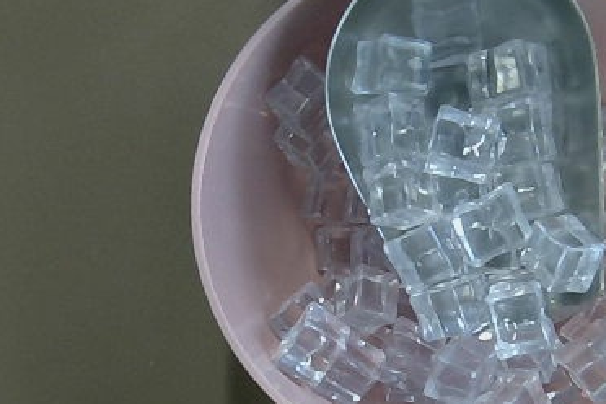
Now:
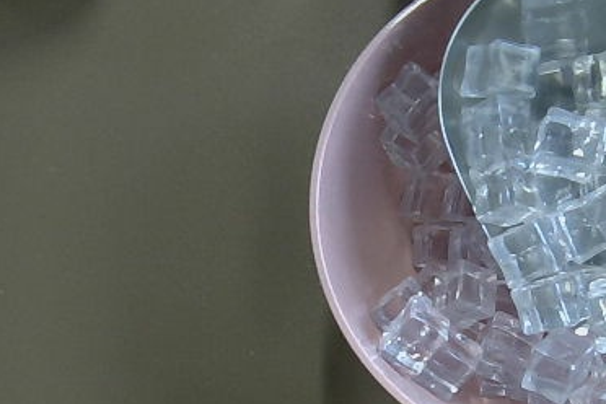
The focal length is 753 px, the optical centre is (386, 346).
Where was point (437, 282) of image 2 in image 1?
[338, 287]
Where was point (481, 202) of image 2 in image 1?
[376, 204]
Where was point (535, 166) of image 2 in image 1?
[429, 167]
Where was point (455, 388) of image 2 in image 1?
[358, 397]
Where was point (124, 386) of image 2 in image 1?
[14, 403]
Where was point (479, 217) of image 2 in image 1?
[374, 220]
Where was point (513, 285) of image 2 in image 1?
[412, 291]
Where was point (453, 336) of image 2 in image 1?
[354, 344]
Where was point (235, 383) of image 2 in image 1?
[134, 396]
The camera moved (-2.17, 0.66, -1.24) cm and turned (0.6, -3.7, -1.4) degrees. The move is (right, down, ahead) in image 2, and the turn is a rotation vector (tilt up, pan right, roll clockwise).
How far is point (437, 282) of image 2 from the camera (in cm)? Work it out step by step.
Same point in image 1: (338, 287)
Lens distortion: small
Corrected for the turn = (338, 287) rotated by (-0.6, 3.7, 1.4) degrees = (388, 294)
Parallax in x = 388 - 437 = -49 px
Pixels from centre = 388 - 386 = 2 px
Depth = (focal length × move right - pixels from centre × move ahead) / parallax = (753 × (-2.17) - 2 × (-1.24)) / (-49) = (-1634.01 - (-2.48)) / (-49) = -1631.53 / (-49) = 33.3 cm
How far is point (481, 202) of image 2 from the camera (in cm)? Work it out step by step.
Same point in image 1: (376, 204)
Lens distortion: small
Corrected for the turn = (376, 204) rotated by (-0.6, 3.7, 1.4) degrees = (428, 212)
Parallax in x = 428 - 481 = -53 px
Pixels from centre = 428 - 386 = 42 px
Depth = (focal length × move right - pixels from centre × move ahead) / parallax = (753 × (-2.17) - 42 × (-1.24)) / (-53) = (-1634.01 - (-52.08)) / (-53) = -1581.93 / (-53) = 29.8 cm
